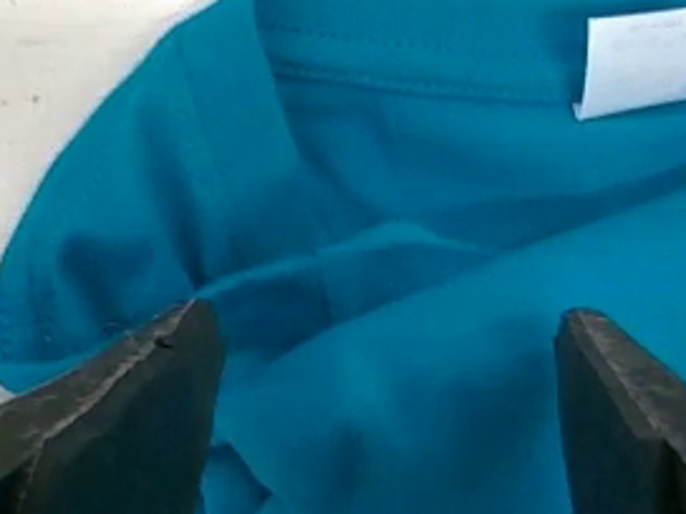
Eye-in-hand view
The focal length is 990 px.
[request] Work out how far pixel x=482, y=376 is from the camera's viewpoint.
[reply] 0.163 m.
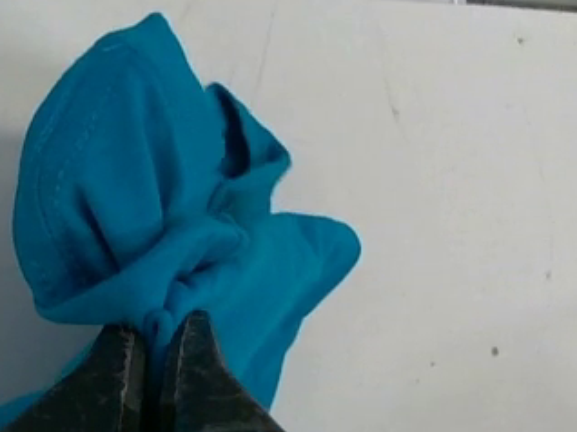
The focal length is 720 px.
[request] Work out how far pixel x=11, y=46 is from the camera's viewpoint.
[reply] 0.287 m.
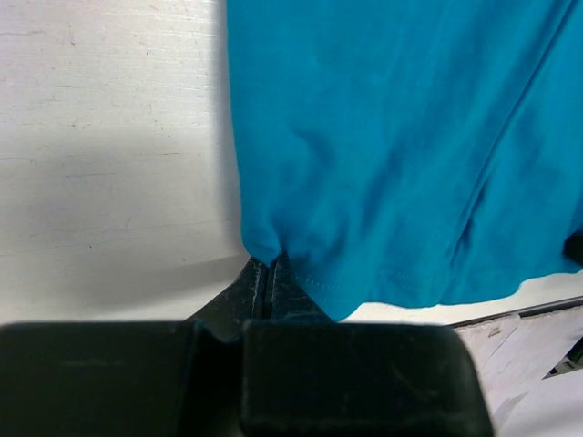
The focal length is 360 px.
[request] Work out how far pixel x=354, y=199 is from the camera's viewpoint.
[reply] 0.145 m.
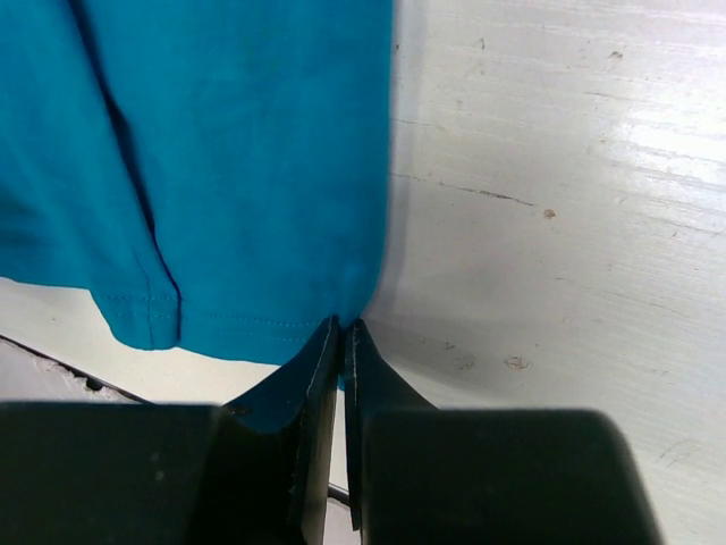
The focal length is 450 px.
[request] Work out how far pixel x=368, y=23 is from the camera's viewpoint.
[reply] 0.095 m.
